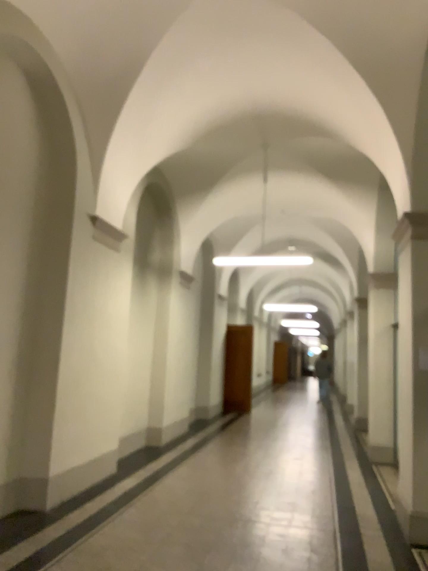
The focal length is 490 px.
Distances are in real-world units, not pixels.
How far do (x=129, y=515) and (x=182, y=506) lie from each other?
1.89 feet

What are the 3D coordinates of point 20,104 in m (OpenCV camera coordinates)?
(-1.85, -1.70, 4.62)

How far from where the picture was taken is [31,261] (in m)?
4.93

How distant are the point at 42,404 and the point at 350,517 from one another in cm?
318

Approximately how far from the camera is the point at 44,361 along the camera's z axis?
15.8 ft

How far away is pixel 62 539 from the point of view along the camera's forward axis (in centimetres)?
397

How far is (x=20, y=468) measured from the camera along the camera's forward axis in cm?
459

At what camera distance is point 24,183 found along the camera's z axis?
15.6 feet

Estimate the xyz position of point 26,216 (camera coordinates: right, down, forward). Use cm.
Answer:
(-186, -67, 480)

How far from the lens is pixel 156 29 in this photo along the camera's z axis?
16.0ft

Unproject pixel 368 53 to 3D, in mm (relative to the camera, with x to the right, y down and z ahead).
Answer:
(1412, -2126, 4496)

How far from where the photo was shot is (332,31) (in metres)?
4.55

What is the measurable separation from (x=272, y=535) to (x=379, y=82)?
4304 millimetres

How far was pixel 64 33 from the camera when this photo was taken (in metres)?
4.50

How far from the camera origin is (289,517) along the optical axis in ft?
15.5
